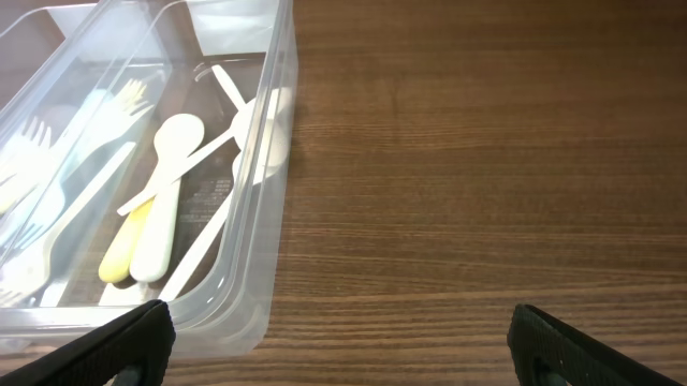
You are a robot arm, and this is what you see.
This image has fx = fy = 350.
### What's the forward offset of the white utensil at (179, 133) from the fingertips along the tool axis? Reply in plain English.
Projected onto the approach axis, the distance from the fingertips to the white utensil at (179, 133) comes to 0.217 metres.

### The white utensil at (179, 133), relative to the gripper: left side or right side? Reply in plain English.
To grasp the white utensil at (179, 133), the jaws have to slide left.

